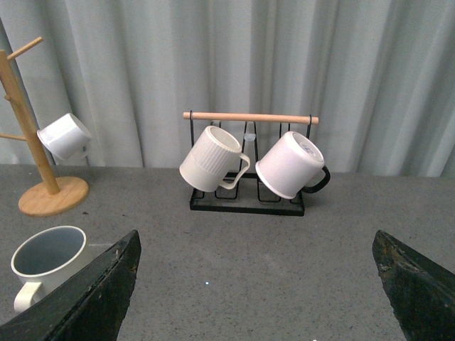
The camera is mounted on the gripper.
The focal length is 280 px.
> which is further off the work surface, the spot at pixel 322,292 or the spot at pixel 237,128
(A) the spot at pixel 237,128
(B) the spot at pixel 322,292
(A)
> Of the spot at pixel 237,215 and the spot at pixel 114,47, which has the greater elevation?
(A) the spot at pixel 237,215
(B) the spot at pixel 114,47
(B)
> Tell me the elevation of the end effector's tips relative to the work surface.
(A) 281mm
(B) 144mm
(A)
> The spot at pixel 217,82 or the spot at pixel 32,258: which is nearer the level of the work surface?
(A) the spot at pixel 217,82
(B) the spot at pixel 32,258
(B)
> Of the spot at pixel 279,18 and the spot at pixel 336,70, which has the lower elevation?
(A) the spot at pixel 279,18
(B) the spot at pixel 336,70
(B)
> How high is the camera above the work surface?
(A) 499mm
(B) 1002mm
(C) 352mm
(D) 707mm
(C)
